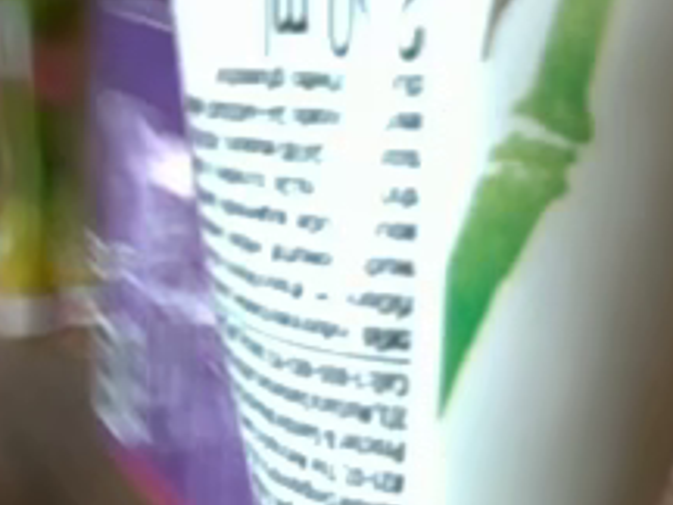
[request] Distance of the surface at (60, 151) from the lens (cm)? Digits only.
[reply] 27.8
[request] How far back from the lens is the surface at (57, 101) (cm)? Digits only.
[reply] 27.2
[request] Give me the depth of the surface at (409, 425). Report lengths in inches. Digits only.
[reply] 2.1
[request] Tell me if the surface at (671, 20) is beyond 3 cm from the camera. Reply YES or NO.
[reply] YES.
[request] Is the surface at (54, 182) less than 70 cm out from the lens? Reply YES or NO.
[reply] YES.
